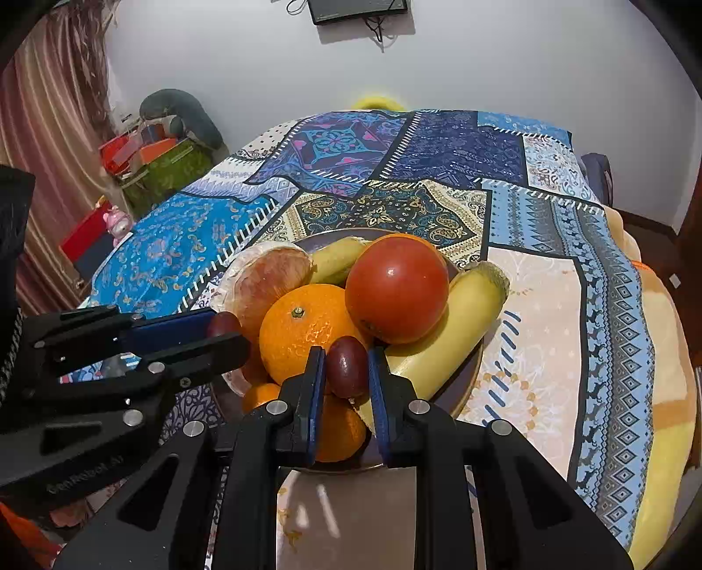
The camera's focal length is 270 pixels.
Input: Is pixel (339, 315) in front of pixel (443, 144), as seen from the camera? Write 1 for yes and 0 for no.
Output: 1
Input: Please report the distance between the lens and pixel (327, 237). I need it in mm.
Output: 240
Input: At what distance from the camera does pixel (457, 407) appear (mm)?
Output: 126
Input: depth check: pixel (410, 368) vs pixel (544, 115), which is farther
Output: pixel (544, 115)
Input: What's the depth of pixel (518, 382) in this frame (mm)?
Output: 141
Input: Please give distance of pixel (339, 315) from pixel (518, 382). I need it in mm.
Output: 124
